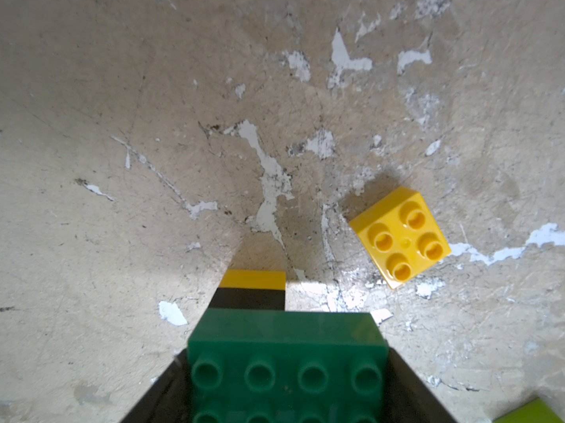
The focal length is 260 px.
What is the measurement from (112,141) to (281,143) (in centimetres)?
8.2

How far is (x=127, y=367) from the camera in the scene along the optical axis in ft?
0.515

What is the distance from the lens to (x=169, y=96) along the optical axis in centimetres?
12.6

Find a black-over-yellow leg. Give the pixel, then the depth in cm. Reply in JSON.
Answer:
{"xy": [253, 288], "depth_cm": 12.2}

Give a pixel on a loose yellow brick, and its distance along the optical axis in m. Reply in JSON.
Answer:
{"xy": [400, 237], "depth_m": 0.116}

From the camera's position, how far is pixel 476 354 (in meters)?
0.149

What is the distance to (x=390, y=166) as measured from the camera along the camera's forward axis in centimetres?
12.9

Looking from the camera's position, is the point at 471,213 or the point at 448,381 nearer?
the point at 471,213

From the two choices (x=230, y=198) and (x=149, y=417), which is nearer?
(x=149, y=417)

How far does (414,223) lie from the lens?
115 millimetres

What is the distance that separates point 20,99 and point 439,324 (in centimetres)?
23.9

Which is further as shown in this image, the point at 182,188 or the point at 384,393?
the point at 182,188

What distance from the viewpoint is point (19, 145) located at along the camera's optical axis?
0.435 ft

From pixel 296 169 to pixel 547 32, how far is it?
0.126 meters

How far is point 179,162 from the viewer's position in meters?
0.132

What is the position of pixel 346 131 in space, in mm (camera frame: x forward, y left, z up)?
(127, -31, 36)

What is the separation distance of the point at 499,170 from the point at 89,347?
0.782ft

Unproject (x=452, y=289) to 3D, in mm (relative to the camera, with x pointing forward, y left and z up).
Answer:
(142, -93, -40)

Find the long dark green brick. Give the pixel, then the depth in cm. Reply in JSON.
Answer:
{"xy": [286, 374], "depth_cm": 8.0}

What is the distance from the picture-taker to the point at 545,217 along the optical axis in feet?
0.435
